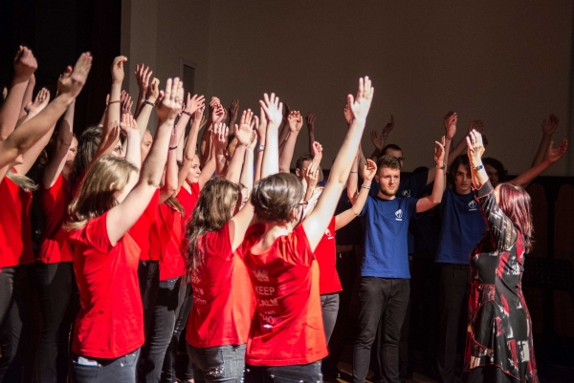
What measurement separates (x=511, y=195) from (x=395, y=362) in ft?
4.55

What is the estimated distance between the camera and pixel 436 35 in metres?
5.36

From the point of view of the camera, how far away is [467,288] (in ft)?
12.6

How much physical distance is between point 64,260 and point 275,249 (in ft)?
4.46

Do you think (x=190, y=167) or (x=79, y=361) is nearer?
(x=79, y=361)

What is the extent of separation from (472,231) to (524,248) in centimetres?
97

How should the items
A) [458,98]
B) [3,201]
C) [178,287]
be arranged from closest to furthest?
[3,201] < [178,287] < [458,98]

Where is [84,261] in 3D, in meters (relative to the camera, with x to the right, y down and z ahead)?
(-0.69, 0.24, 2.04)

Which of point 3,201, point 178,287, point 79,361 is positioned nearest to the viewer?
point 79,361

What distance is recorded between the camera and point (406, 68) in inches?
216

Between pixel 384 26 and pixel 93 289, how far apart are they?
4.30m

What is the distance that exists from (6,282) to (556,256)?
3.89m

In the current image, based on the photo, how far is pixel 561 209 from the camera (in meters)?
4.69

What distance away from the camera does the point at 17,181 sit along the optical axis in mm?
2748

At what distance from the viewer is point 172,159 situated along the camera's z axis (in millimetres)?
2904

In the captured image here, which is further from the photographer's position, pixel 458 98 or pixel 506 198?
pixel 458 98

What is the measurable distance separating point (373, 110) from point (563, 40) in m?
1.69

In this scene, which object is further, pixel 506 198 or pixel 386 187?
pixel 386 187

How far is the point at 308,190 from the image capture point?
2.84 m

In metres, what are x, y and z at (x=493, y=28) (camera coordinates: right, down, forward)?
(1.78, -1.41, 5.16)

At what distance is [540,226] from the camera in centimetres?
477

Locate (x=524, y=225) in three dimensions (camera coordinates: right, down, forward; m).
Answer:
(1.14, 0.17, 2.87)

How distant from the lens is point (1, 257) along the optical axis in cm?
265
